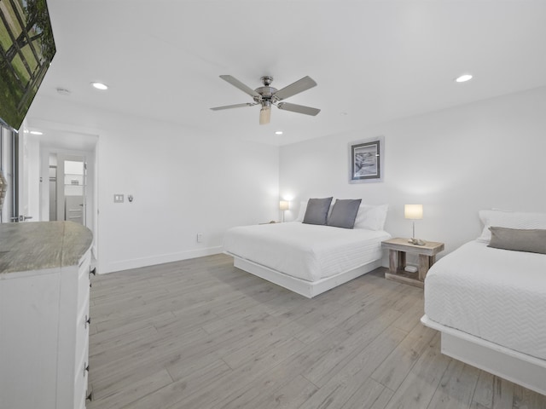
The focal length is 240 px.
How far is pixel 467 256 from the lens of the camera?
206 cm

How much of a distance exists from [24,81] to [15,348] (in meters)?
1.39

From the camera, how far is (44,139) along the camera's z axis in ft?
12.4

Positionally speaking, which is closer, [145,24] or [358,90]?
[145,24]

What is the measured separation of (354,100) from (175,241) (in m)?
3.59

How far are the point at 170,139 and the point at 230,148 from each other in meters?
1.23

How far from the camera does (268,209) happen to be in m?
5.67

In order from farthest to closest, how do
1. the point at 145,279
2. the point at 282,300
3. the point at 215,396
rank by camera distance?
the point at 145,279, the point at 282,300, the point at 215,396

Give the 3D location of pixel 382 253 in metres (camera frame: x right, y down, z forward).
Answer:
(1.76, 0.79, 3.79)

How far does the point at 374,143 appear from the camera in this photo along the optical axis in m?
4.11

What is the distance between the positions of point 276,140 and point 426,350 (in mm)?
4411

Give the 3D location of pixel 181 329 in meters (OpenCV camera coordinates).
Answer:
(-0.80, 1.09, 2.06)

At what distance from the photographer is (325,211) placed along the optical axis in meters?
4.25

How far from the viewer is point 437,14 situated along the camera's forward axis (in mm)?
1626

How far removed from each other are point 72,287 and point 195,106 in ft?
10.1

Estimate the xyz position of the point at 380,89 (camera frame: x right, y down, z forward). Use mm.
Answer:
(1251, -1340, 2766)

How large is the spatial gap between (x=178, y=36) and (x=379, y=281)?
3.49 m

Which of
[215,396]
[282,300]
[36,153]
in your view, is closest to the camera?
[215,396]

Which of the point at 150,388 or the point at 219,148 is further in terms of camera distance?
the point at 219,148

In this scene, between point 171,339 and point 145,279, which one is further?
point 145,279

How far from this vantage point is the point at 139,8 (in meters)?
1.60

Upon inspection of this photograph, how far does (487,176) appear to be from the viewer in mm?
3018

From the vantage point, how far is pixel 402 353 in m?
1.75
